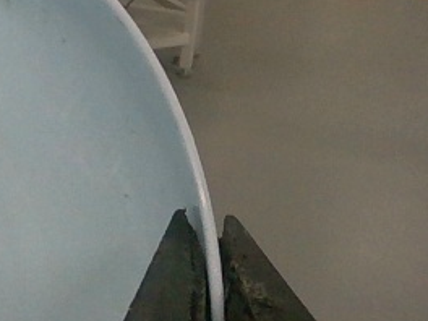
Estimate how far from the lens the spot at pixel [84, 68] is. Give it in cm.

about 11.5 cm

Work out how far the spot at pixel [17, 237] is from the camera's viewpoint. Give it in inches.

about 4.7 in

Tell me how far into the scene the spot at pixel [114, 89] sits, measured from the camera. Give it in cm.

about 11.0 cm

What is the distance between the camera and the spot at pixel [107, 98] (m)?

about 0.110 m

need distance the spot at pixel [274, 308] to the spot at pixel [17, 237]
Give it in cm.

about 5.9 cm

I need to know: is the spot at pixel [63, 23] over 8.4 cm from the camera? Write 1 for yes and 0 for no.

1

